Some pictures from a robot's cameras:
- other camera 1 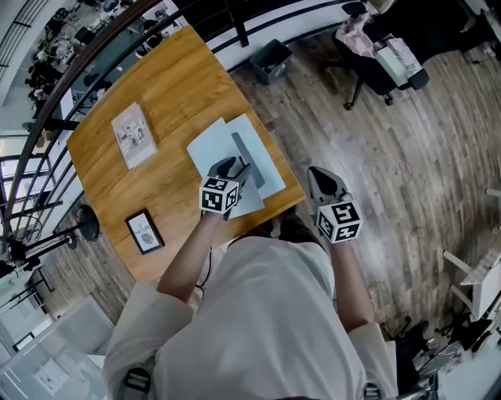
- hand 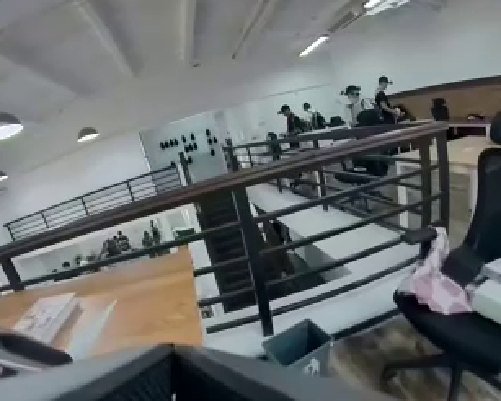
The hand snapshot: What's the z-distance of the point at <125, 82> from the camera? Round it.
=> It's roughly 18 ft from the lens.
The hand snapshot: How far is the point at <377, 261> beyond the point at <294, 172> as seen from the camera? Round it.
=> Around 2 ft deeper.
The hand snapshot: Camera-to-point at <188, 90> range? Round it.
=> 20 ft from the camera.
